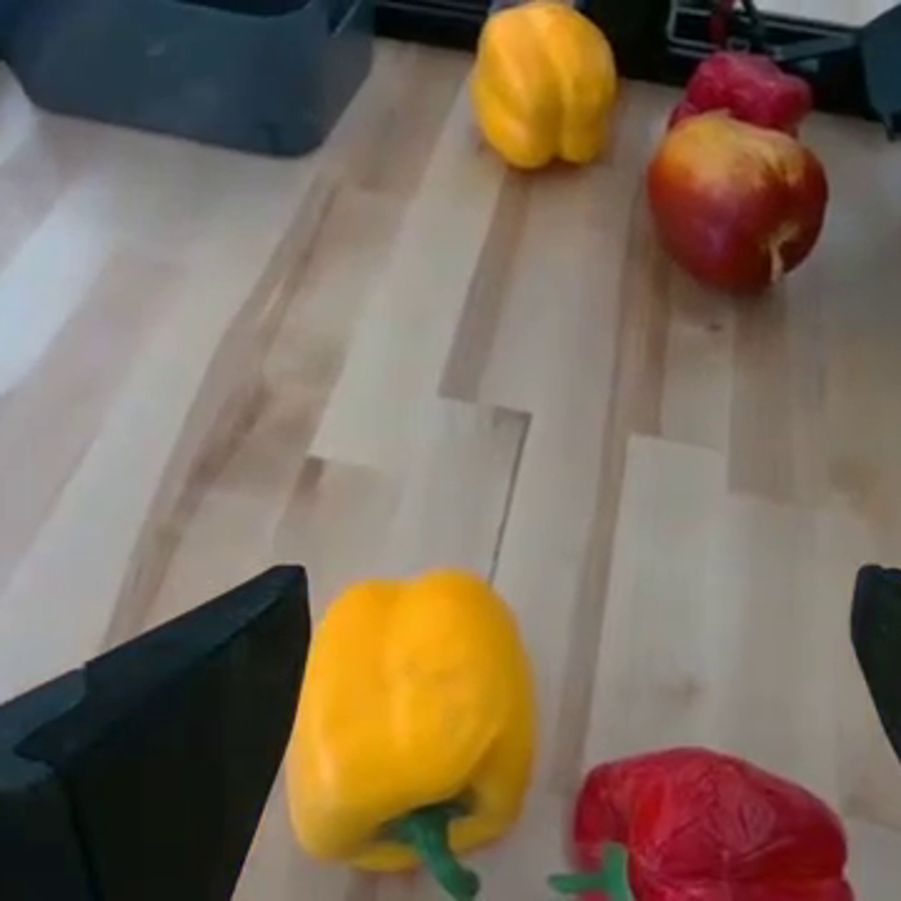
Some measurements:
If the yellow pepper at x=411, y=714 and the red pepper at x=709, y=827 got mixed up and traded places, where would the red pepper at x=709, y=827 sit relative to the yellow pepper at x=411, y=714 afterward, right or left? left
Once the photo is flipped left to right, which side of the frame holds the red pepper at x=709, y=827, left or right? left
